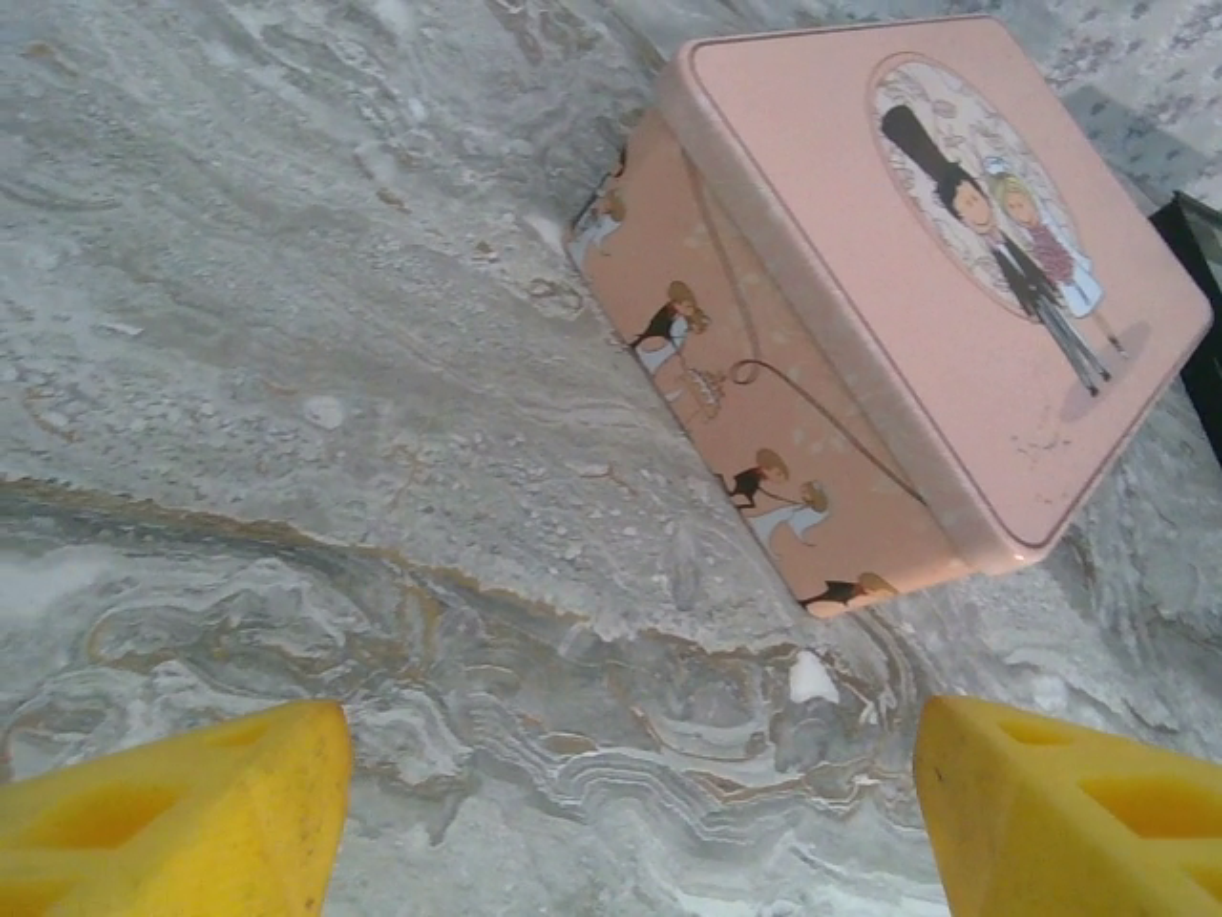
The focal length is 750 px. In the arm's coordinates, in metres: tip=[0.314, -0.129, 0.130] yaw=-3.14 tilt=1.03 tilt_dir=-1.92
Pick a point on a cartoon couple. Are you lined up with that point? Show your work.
Cartoon couple: at (1054, 287)
Going straight down, the gripper lands at: (397, 797)
Offset right in the picture ≈ 0.191 m
Offset up in the picture ≈ 0.171 m
Picture right, in the arm's axes = (cos(yaw), sin(yaw)) = (cos(-3.14), sin(-3.14)) = (-1.000, -0.002)
Picture up, in the arm's axes = (-sin(yaw), cos(yaw)) = (0.002, -1.000)
Move = offset right · picture right + offset up · picture up = 0.191 · (-1.000, -0.002) + 0.171 · (0.002, -1.000) = (-0.191, -0.171) m
New position = tip + move = (0.314, -0.129) + (-0.191, -0.171) = (0.123, -0.300) m
Distance to move = √((-0.191)² + (-0.171)²) = 0.256 m
Lined up (within 0.02 m)? 0.256 ≥ 0.02, so no
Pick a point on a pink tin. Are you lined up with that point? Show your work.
Pink tin: at (902, 306)
Going straight down, the gripper lands at: (397, 797)
Offset right in the picture ≈ 0.105 m
Offset up in the picture ≈ 0.129 m
Picture right, in the arm's axes = (cos(yaw), sin(yaw)) = (cos(-3.14), sin(-3.14)) = (-1.000, -0.002)
Picture up, in the arm's axes = (-sin(yaw), cos(yaw)) = (0.002, -1.000)
Move = offset right · picture right + offset up · picture up = 0.105 · (-1.000, -0.002) + 0.129 · (0.002, -1.000) = (-0.105, -0.129) m
New position = tip + move = (0.314, -0.129) + (-0.105, -0.129) = (0.209, -0.258) m
Distance to move = √((-0.105)² + (-0.129)²) = 0.166 m
Lined up (within 0.02 m)? 0.166 ≥ 0.02, so no
